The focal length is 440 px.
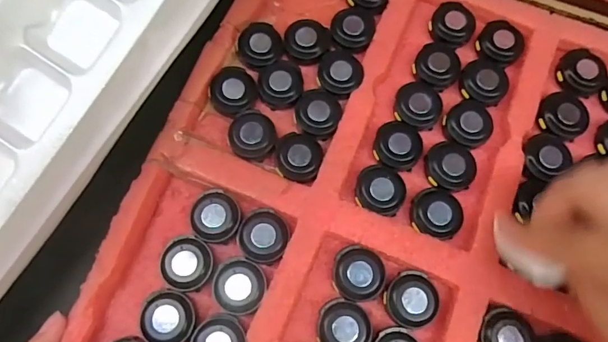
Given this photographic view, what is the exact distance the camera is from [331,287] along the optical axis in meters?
0.256

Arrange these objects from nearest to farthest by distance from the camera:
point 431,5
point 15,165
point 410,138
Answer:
1. point 15,165
2. point 410,138
3. point 431,5

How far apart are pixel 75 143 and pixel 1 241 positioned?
0.057 meters

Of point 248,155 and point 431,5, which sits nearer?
point 248,155

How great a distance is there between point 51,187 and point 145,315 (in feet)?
0.270

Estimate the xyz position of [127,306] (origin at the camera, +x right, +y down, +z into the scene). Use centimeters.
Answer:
(-10.1, 7.8, 25.2)

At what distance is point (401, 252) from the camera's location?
0.826ft

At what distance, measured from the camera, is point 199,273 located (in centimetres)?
24.5

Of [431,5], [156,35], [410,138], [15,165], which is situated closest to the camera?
[15,165]

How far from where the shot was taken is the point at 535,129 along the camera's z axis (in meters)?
0.282

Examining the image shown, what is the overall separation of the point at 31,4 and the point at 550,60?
309 millimetres

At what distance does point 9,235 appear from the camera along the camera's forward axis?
0.213 metres

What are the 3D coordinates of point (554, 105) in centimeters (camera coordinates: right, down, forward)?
(15.9, -4.2, 28.0)

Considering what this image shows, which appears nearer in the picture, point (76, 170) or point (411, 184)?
point (76, 170)

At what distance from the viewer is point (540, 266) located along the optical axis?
212 mm

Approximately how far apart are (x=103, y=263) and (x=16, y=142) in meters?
0.076

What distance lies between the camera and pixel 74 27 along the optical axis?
0.229 meters

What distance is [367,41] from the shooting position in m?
0.293

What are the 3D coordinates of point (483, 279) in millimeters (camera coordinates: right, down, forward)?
(101, 61, 247)

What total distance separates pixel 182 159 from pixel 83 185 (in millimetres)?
56

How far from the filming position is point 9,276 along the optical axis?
22.6 cm

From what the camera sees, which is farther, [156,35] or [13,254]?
[156,35]

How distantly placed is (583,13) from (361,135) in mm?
170
